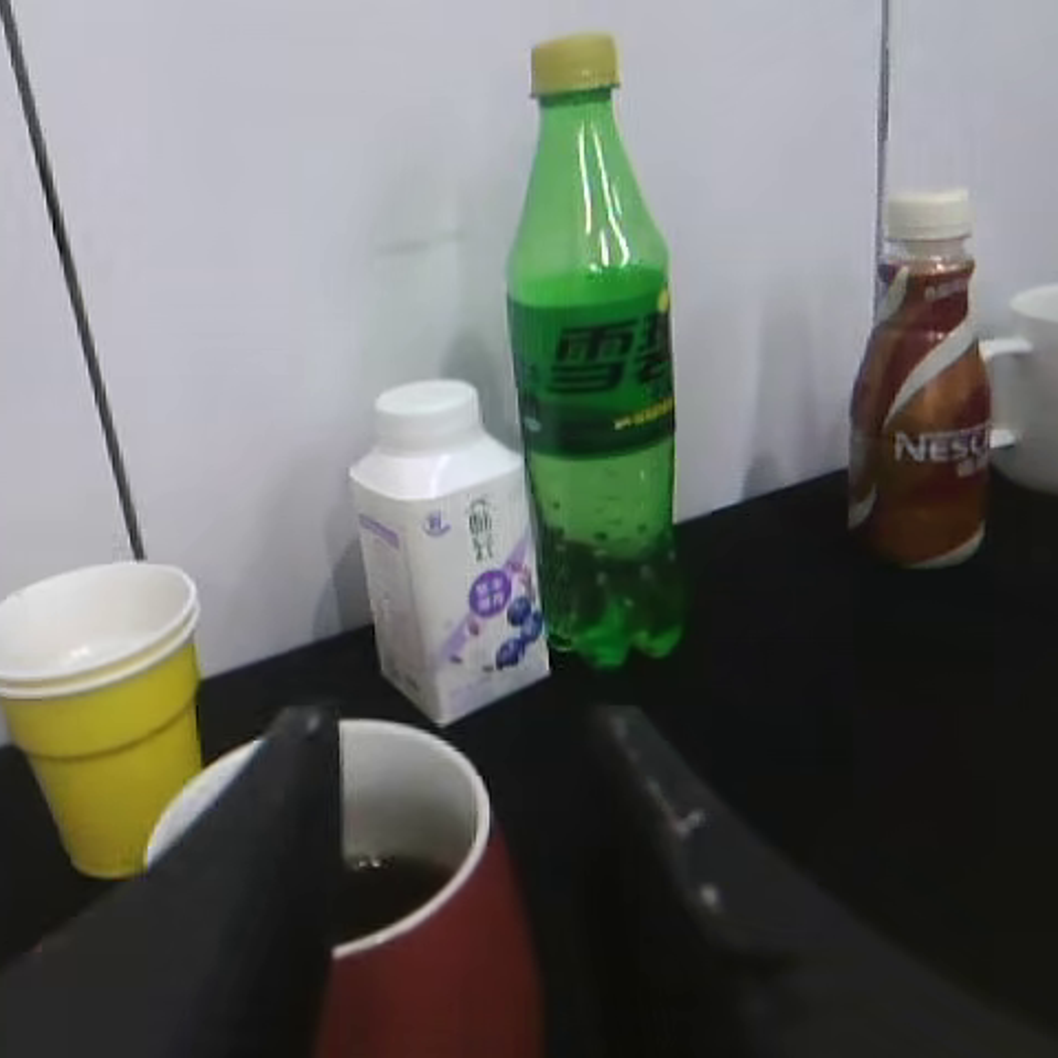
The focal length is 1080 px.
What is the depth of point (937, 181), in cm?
56.8
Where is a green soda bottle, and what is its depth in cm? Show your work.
Position in the image: (596, 375)
Opposite edges: (511, 355), (672, 348)
Size in pixels = √((672 − 511)² + (355 − 348)²) = 161 px
True size ≈ 5.8 cm
Distance from the camera = focal length × true size / size in pixels = 1080 × 5.8 / 161 = 38.9 cm
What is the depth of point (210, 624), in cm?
44.6
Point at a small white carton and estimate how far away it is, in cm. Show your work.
Position in the image: (452, 554)
Opposite edges: (420, 383), (475, 711)
Size in pixels = √((475 − 420)² + (711 − 383)²) = 333 px
True size ≈ 12.5 cm
Distance from the camera = focal length × true size / size in pixels = 1080 × 12.5 / 333 = 40.5 cm
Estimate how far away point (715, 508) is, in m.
0.56
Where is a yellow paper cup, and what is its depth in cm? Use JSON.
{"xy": [95, 710], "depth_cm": 32.2}
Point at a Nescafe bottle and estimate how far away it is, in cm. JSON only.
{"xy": [915, 386], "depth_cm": 45.2}
